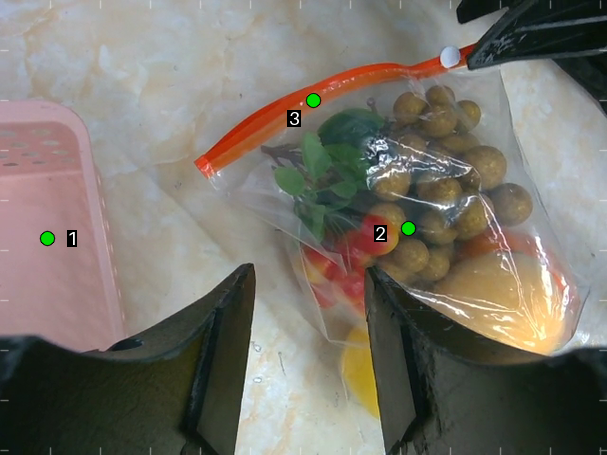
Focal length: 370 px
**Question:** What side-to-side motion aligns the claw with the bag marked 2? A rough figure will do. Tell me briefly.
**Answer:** Roughly 6cm to the right for the bag marked 2.

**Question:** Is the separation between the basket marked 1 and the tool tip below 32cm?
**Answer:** yes

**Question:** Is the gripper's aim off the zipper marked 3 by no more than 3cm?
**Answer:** yes

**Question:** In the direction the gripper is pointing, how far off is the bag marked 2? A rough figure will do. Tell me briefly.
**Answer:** Looks like 7cm.

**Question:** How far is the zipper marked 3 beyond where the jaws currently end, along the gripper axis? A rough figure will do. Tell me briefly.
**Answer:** 11cm.

